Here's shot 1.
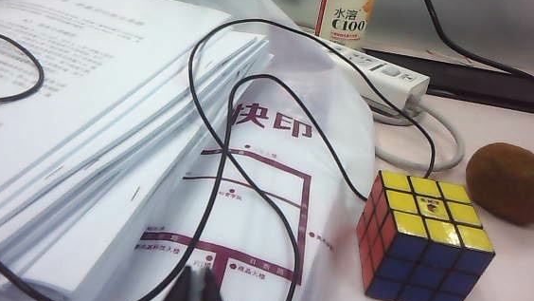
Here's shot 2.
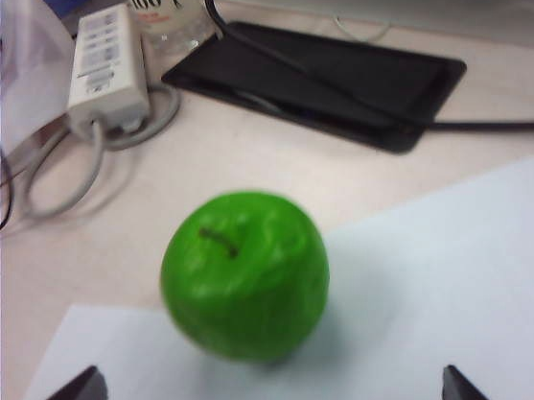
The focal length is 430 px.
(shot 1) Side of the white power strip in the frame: right.
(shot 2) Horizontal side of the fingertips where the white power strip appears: left
